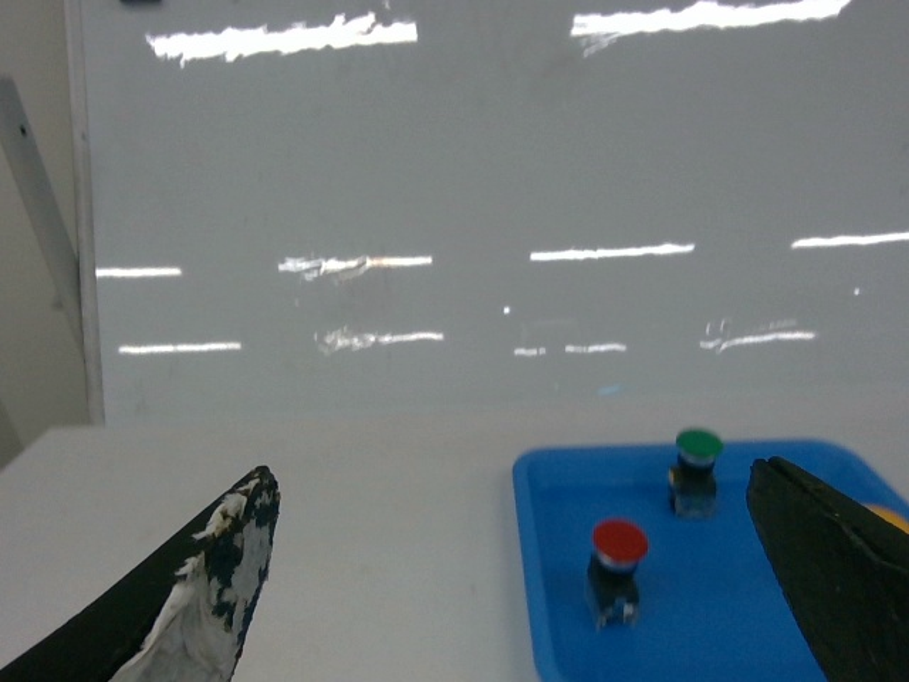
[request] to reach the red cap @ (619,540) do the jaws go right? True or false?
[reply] true
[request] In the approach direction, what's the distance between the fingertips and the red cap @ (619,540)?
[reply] Something like 195 mm.
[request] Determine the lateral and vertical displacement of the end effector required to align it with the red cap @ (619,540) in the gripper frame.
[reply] The gripper should go 97 mm to the right and 243 mm down.
